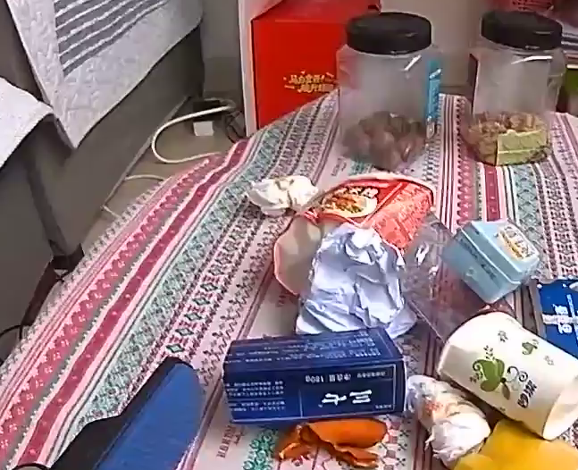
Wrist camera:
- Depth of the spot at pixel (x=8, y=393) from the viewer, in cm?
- 38.7 centimeters
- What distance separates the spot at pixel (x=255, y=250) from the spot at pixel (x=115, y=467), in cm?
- 43.2 centimeters
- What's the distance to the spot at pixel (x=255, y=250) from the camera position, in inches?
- 20.3 inches
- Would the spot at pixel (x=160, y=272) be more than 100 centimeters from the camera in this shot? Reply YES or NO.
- NO
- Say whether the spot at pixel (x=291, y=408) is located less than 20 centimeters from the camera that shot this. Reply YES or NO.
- NO
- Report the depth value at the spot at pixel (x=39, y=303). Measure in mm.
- 827 millimeters
